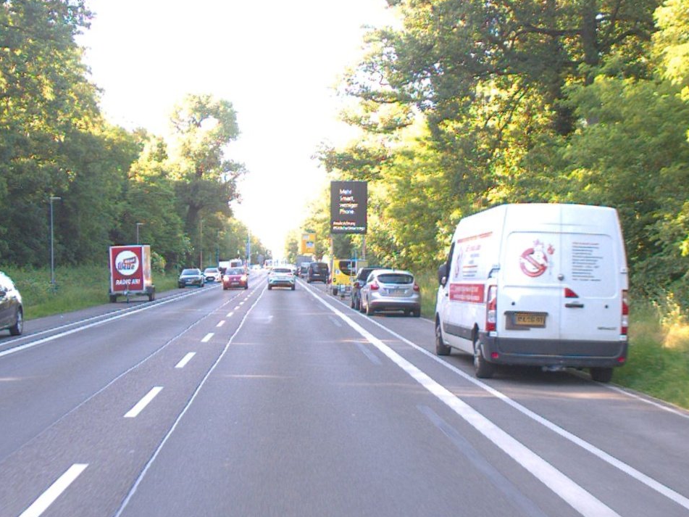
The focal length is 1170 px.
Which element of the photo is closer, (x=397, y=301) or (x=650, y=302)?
(x=650, y=302)

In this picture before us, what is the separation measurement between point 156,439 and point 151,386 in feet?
15.2

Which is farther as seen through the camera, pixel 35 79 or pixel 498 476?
pixel 35 79

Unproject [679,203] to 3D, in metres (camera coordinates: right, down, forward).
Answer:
(8.31, -1.30, 29.23)

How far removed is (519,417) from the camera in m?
12.5

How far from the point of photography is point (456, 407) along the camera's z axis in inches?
524

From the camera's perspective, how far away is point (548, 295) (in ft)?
53.6

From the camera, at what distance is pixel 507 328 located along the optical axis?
16352 mm

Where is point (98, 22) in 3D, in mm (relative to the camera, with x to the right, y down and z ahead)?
(-11775, -10743, 55760)

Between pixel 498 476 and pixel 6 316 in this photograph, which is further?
pixel 6 316

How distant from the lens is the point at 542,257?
16.4 meters

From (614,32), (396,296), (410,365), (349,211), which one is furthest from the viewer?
(349,211)

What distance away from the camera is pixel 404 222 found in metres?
77.6

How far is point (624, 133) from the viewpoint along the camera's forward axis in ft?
98.4

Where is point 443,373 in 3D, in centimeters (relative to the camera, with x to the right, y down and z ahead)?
(147, 164, 1747)

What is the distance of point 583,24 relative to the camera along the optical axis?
153ft

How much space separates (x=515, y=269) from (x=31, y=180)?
55.0 meters

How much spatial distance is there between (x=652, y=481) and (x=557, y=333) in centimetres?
765

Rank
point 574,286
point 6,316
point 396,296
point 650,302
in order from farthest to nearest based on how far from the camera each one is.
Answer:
point 396,296, point 650,302, point 6,316, point 574,286

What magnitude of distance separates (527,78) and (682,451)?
126 feet

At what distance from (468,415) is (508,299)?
13.3 feet

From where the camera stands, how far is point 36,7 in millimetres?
52022

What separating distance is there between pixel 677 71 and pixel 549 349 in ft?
53.2
